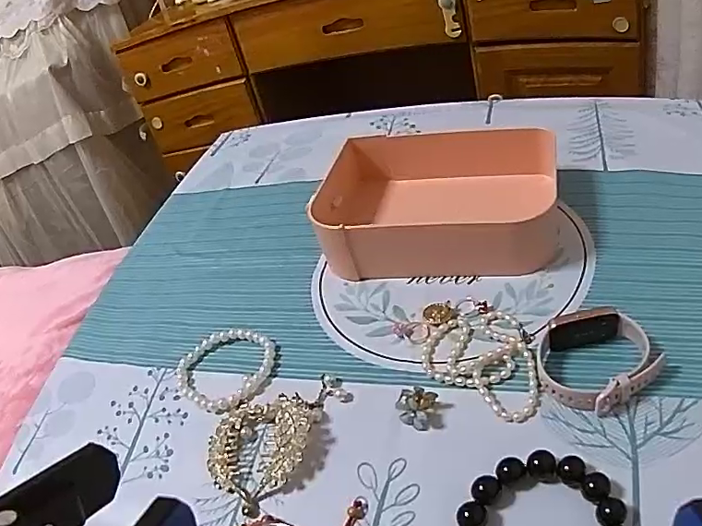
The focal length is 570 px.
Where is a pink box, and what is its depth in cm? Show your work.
Location: (444, 203)
Endpoints: (306, 207), (555, 200)
Size in the image = √((555 − 306)² + (207 − 200)²) = 249 px
Physical size ≈ 19.2 cm
Distance from the camera = focal length × physical size / size in the image = 570 × 19.2 / 249 = 44.0 cm
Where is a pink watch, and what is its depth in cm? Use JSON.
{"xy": [598, 324], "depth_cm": 31.9}
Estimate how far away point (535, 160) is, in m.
0.444
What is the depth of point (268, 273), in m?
0.433
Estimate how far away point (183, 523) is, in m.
0.103
